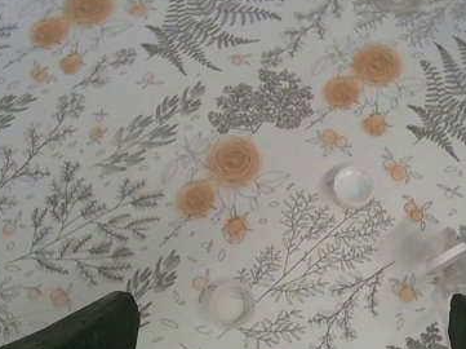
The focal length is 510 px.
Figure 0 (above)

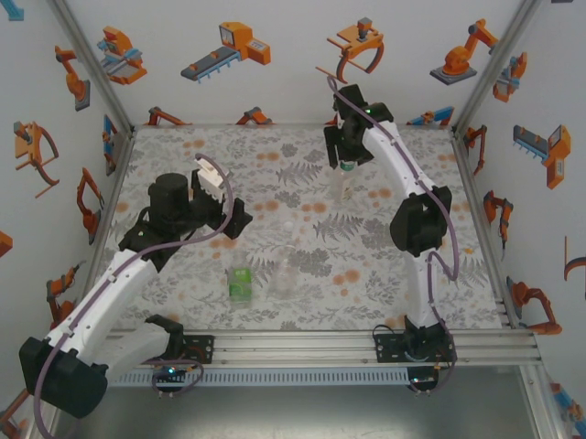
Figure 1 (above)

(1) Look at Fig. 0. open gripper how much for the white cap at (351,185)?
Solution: 1.2 inches
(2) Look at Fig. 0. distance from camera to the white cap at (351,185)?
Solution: 15.1 inches
